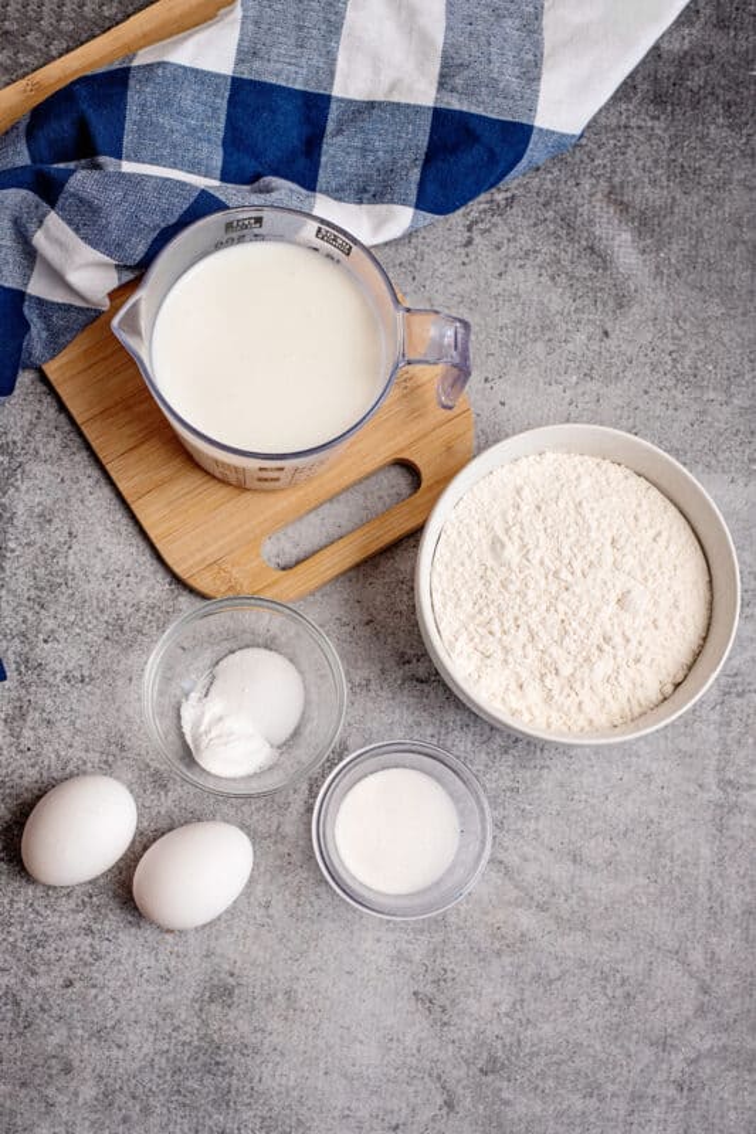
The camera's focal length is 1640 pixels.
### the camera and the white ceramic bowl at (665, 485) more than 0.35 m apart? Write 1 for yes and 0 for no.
1

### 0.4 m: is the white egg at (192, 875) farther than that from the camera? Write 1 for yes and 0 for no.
1

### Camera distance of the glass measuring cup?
0.729 m

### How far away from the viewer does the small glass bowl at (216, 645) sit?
0.790 m

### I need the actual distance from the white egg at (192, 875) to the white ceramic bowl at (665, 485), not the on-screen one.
0.284 m

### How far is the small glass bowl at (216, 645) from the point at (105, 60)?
0.286 m

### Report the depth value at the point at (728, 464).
0.822 m

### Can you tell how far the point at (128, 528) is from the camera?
0.783 m

